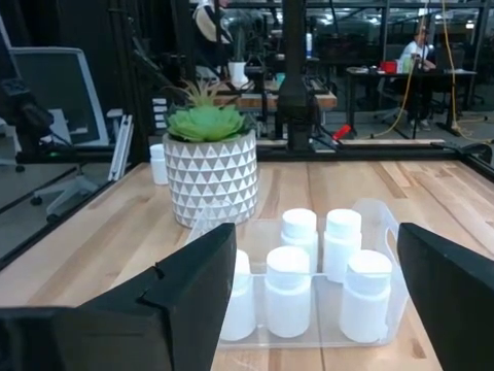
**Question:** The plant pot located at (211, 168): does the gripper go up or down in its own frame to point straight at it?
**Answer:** Down

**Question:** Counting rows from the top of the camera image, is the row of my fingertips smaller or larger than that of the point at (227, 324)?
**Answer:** Smaller

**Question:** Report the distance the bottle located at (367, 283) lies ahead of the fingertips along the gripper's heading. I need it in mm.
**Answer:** Roughly 111 millimeters

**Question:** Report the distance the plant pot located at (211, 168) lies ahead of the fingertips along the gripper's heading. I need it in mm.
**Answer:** Roughly 321 millimeters

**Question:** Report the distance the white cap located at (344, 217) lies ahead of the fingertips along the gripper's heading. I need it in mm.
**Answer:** Roughly 206 millimeters

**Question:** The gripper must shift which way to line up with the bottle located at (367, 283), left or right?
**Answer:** Right

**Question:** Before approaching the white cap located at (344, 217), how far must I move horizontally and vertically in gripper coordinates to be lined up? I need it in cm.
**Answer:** 3.9 centimeters to the right / 9.2 centimeters down

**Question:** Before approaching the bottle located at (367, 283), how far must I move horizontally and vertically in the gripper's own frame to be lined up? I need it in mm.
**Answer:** 44 millimeters to the right / 99 millimeters down

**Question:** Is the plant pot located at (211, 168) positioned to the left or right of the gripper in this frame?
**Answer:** Left

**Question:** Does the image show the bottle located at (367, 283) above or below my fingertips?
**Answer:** Below

